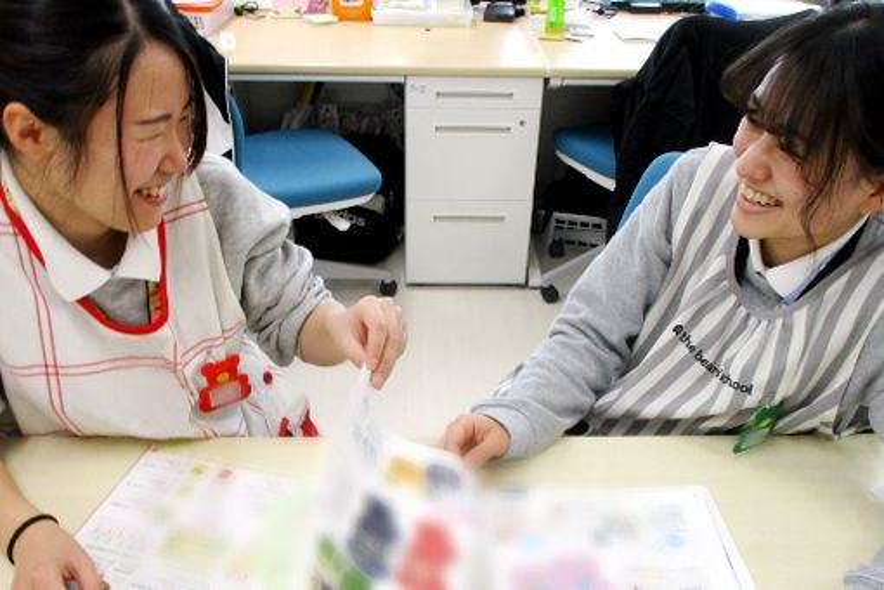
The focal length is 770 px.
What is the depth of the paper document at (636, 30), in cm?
268.8
